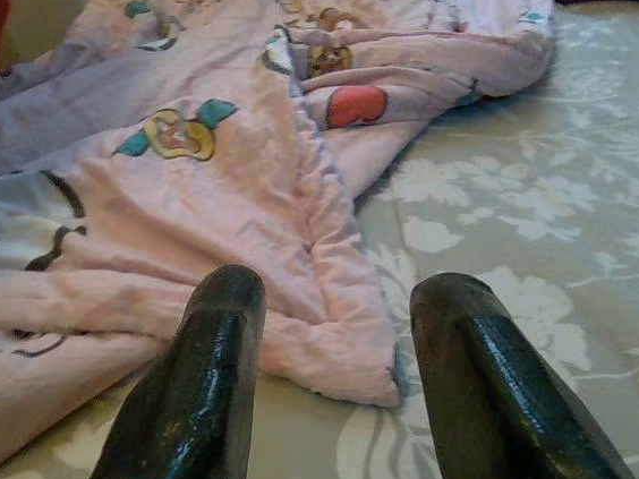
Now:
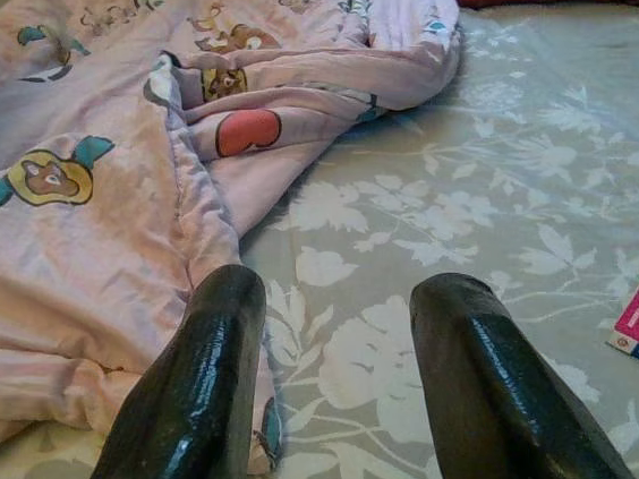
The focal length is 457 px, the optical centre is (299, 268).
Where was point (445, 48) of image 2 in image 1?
[544, 37]
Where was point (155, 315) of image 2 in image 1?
[285, 262]
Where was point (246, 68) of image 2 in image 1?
[351, 47]
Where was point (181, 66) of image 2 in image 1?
[292, 40]
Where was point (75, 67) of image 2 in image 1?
[180, 39]
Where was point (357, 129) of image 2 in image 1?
[452, 113]
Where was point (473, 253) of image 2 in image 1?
[576, 233]
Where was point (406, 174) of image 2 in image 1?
[503, 157]
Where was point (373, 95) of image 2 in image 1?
[474, 79]
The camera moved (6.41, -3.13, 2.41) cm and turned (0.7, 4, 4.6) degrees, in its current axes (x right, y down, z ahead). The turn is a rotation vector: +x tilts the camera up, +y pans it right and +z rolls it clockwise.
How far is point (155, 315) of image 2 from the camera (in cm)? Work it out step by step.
Same point in image 1: (285, 262)
Lens distortion: small
Corrected for the turn = (285, 262) rotated by (-0.7, -4, -4.6) degrees = (253, 270)
Disparity in x = 253 - 155 = 98 px
Pixels from centre = 253 - 299 = -46 px
Depth = (focal length * move right - pixels from centre * move ahead) / disparity = (457 * 6.41 - (-46) * 2.41) / 98 = (2929.37 - (-110.86)) / 98 = 3040.23 / 98 = 31.0 cm
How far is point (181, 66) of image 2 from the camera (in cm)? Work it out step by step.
Same point in image 1: (292, 40)
Lens distortion: small
Corrected for the turn = (292, 40) rotated by (-0.7, -4, -4.6) degrees = (242, 48)
Disparity in x = 242 - 181 = 61 px
Pixels from centre = 242 - 299 = -57 px
Depth = (focal length * move right - pixels from centre * move ahead) / disparity = (457 * 6.41 - (-57) * 2.41) / 61 = (2929.37 - (-137.37)) / 61 = 3066.74 / 61 = 50.3 cm
